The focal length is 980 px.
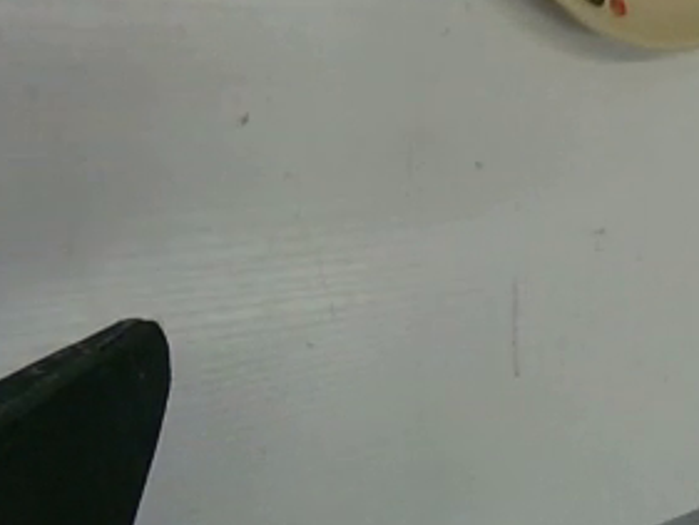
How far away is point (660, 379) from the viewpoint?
34.7cm

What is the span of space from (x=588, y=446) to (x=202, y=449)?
14.0cm

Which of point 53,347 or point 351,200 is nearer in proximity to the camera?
point 53,347

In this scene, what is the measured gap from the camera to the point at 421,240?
291 millimetres

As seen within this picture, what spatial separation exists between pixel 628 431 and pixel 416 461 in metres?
0.09

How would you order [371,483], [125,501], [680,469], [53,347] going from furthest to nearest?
[680,469] → [371,483] → [53,347] → [125,501]

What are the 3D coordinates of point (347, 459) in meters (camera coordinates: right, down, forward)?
(0.000, 0.058, 0.292)

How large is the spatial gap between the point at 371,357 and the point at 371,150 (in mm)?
61

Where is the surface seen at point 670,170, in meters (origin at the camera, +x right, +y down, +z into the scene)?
(0.114, -0.033, 0.334)

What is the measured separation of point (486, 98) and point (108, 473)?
19.2cm

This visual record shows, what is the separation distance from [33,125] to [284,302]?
0.259 feet

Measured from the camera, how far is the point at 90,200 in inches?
9.72

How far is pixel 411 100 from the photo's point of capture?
0.927ft

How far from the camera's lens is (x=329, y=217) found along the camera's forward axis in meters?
0.28

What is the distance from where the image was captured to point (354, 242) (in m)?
0.28

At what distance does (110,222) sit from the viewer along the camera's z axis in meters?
0.25

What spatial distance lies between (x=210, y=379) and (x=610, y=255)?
144 mm

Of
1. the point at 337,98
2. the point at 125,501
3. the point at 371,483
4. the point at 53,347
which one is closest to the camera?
the point at 125,501

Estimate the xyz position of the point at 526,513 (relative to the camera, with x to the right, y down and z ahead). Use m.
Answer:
(0.060, 0.085, 0.327)

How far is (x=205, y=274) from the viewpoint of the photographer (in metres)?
0.26

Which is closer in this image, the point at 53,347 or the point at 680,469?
the point at 53,347

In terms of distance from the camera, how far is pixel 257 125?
0.26m
